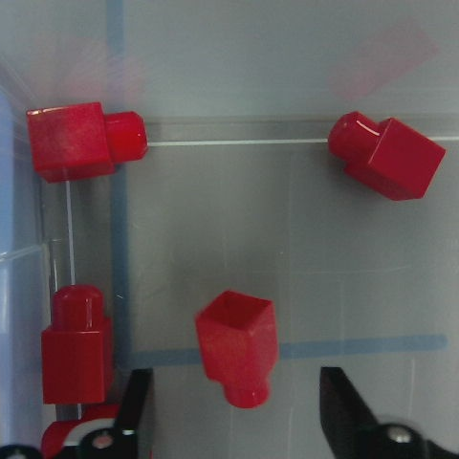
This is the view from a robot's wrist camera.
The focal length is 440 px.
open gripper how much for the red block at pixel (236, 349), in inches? 1.7 in.
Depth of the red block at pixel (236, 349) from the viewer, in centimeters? 21.8 cm.
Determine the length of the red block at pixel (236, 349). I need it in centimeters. 6.2 cm.
